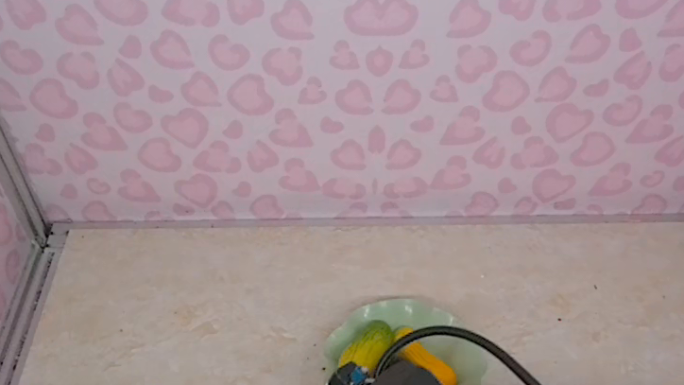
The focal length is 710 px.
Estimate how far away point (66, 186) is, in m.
1.210
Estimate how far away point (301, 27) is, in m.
1.000
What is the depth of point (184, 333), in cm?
109.6
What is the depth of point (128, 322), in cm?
110.9
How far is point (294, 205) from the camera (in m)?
1.238
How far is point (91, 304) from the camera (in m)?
1.138
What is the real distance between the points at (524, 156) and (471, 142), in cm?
9.7
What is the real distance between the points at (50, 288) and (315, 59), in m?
0.568
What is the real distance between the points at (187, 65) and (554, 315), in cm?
67.3
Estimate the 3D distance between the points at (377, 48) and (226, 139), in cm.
28.4
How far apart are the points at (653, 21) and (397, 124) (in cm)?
38.9
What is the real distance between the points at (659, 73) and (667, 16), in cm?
9.6
